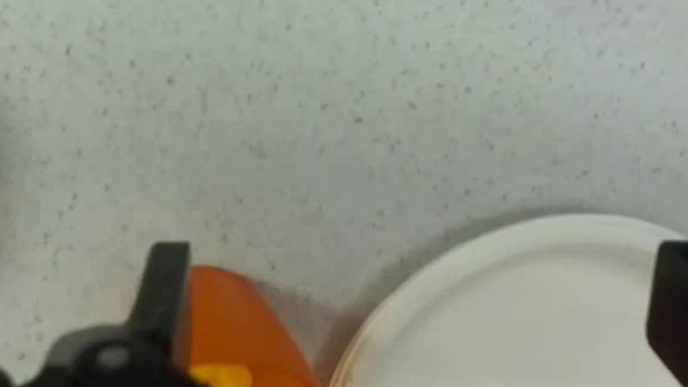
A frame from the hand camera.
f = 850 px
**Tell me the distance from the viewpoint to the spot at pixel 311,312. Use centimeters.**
~33.7 cm.

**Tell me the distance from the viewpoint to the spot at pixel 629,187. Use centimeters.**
~34.7 cm.

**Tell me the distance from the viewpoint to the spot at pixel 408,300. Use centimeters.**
~33.0 cm.

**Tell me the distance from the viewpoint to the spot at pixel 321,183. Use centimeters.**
~31.5 cm.

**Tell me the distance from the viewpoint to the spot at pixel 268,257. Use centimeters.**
~32.2 cm.

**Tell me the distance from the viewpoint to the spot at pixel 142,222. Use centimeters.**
~30.4 cm.

